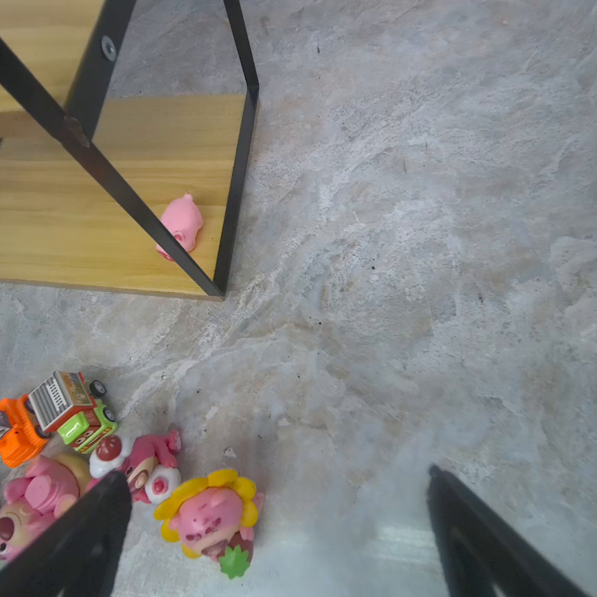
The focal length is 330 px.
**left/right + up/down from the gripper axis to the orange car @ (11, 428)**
Left 19.3 centimeters, then down 10.2 centimeters

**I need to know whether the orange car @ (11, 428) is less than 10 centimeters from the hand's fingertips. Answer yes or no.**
No

